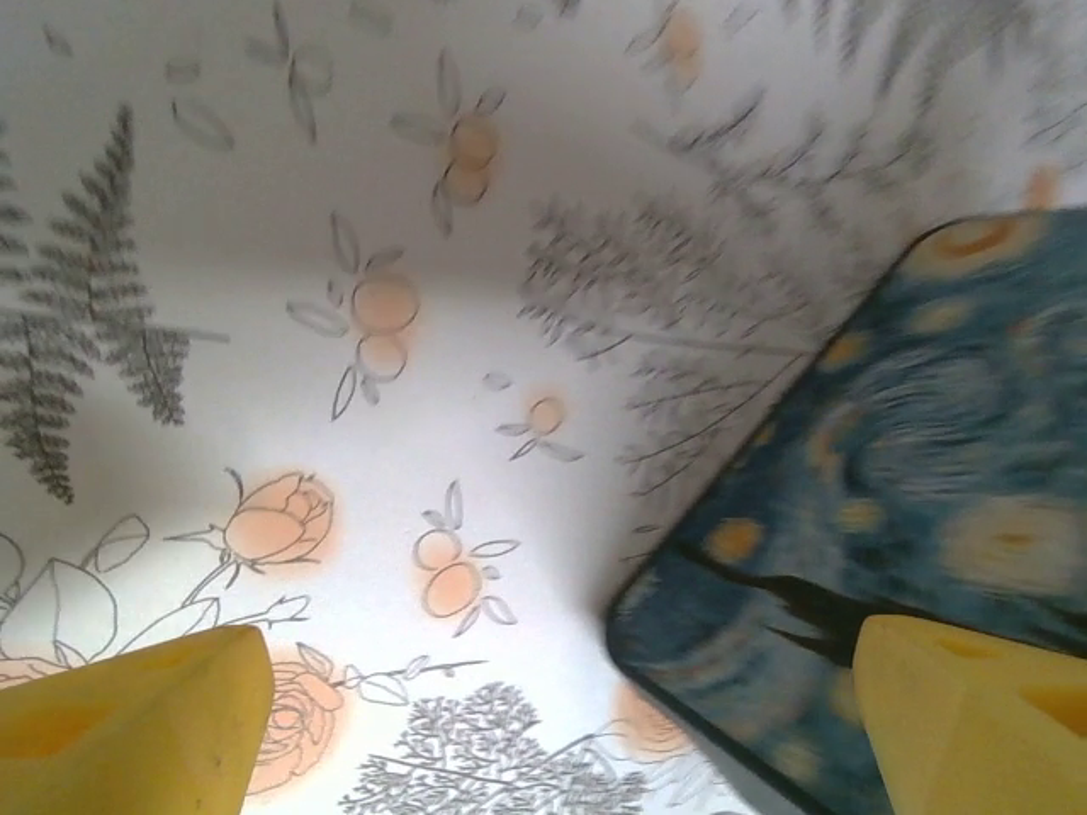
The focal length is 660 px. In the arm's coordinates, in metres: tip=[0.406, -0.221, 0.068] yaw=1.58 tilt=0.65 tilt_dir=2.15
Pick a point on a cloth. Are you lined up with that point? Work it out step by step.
Cloth: pixel (342, 255)
Going straight down, the gripper lands at: (427, 552)
Error right in the image ~ -0.014 m
Error up in the image ~ 0.059 m
Image right, in the arm's axes = (cos(yaw), sin(yaw)) = (cos(1.58), sin(1.58)) = (-0.009, 1.000)
Image up, in the arm's axes = (-sin(yaw), cos(yaw)) = (-1.000, -0.009)
Move = error right * image right + error up * image up = -0.014 * (-0.009, 1.000) + 0.059 * (-1.000, -0.009) = (-0.059, -0.015) m
New position = tip + move = (0.406, -0.221) + (-0.059, -0.015) = (0.347, -0.236) m
Length of the move = sqrt((-0.059)**2 + (-0.015)**2) = 0.061 m
Lined up (within 0.02 m)? 0.061 >= 0.02, so no
